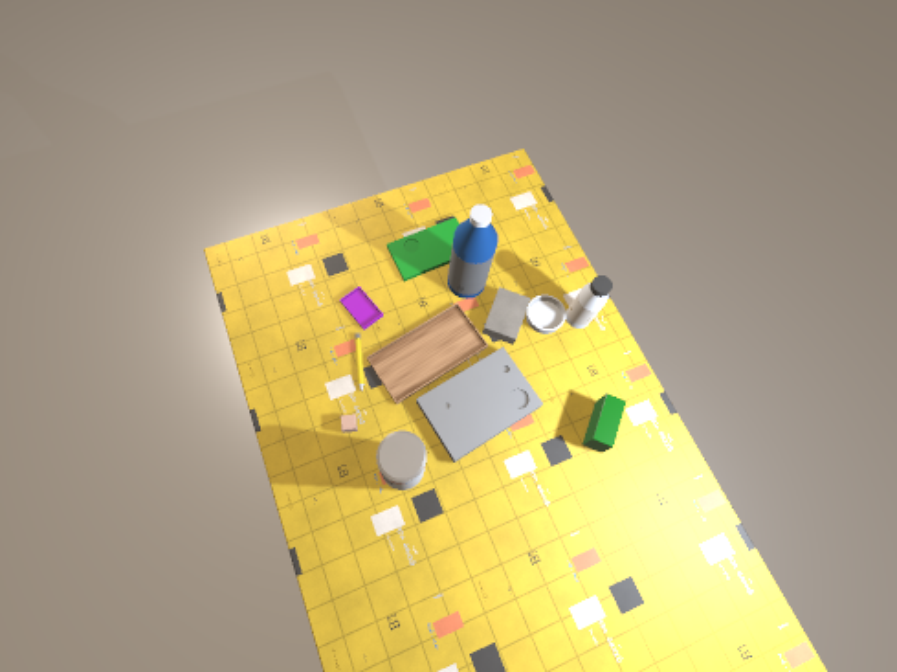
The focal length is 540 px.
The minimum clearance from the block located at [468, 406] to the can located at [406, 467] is 36 millimetres.
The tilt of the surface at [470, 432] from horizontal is 0 degrees.
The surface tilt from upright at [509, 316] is 90 degrees.
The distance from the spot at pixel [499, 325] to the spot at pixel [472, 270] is 109 millimetres.
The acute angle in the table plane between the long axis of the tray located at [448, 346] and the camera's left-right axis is 34 degrees.
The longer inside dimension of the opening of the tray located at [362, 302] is 63 millimetres.
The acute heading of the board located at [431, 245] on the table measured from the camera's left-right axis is 26 degrees.
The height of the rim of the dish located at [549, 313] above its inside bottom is 14 millimetres.
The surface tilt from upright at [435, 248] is 90 degrees.
